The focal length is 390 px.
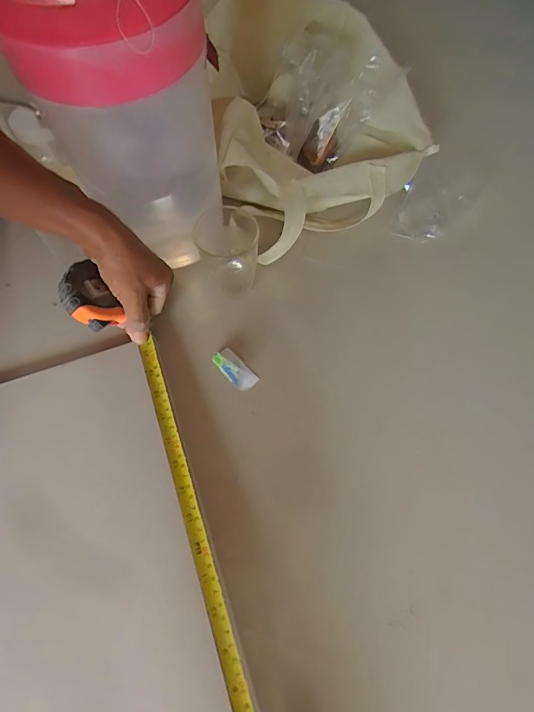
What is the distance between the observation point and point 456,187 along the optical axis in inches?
19.99

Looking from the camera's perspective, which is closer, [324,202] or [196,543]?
[196,543]

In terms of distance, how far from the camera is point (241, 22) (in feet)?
1.94

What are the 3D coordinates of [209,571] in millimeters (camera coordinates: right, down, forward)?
(-49, 183, 329)

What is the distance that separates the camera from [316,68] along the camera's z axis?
503 millimetres

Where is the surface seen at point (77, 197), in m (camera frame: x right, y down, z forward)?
(-0.164, -0.136, 0.333)

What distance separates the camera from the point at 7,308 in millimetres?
451

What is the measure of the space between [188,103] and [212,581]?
1.398 feet

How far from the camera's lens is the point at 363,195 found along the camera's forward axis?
480 mm

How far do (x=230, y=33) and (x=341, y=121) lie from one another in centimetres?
26.6

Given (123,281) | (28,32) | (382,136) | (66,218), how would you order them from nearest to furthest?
1. (28,32)
2. (66,218)
3. (123,281)
4. (382,136)

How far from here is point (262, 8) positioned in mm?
538

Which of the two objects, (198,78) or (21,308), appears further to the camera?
(21,308)

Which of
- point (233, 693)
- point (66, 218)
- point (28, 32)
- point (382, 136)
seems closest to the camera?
point (28, 32)

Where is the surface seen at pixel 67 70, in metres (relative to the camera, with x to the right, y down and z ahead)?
(-0.139, -0.199, 0.270)

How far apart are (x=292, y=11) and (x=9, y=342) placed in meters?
0.57

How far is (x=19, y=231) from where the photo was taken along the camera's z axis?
1.556ft

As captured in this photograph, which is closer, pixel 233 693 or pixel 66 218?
pixel 233 693

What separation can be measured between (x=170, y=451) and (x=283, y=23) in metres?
0.61

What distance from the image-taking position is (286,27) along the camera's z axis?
56.7cm

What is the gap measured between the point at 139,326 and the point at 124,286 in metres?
0.05

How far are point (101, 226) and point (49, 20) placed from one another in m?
0.14

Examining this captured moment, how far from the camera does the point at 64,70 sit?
27.0 cm
